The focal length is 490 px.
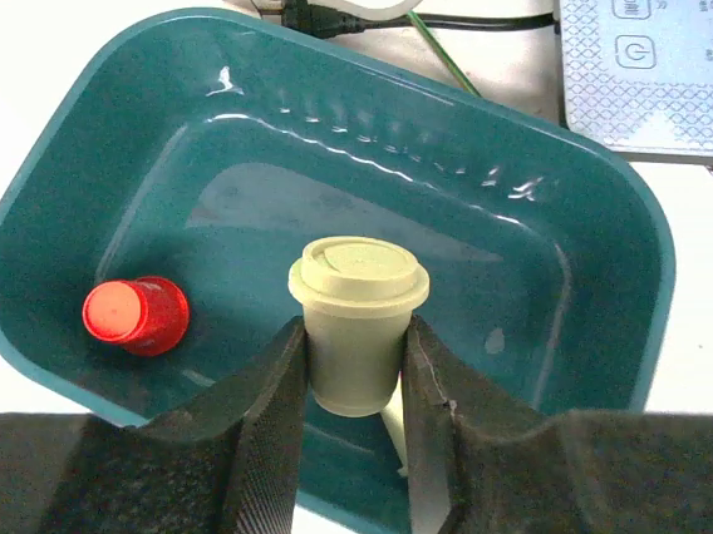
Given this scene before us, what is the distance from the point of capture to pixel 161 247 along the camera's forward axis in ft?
0.80

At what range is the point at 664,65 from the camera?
21.8cm

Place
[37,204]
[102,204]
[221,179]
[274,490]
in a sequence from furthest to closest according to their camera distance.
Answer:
1. [221,179]
2. [102,204]
3. [37,204]
4. [274,490]

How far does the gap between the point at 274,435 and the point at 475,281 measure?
0.571 feet

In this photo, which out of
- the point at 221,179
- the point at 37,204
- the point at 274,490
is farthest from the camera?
the point at 221,179

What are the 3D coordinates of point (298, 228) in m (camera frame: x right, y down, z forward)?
(-0.029, -0.019, 0.246)

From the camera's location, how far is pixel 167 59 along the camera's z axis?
0.22 meters

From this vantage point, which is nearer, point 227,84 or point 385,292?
point 385,292

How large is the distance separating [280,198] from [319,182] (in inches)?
0.84

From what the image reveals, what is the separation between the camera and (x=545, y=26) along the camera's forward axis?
0.28 metres

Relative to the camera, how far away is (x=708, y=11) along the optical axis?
22.5cm

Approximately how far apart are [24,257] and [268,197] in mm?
108

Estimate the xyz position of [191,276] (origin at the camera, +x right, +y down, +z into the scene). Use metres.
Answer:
(-0.081, 0.005, 0.241)

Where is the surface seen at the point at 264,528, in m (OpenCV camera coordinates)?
(-0.014, 0.040, 0.074)

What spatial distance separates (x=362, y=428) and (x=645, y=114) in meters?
0.19

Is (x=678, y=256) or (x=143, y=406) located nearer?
(x=143, y=406)

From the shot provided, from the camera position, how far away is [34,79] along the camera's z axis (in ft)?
0.90

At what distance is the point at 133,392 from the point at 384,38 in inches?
8.76

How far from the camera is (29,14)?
0.28 metres

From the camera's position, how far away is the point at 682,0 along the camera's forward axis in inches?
8.92

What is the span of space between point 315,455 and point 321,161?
5.60 inches

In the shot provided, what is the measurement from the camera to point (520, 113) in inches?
7.58

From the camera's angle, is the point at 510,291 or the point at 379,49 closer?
the point at 510,291
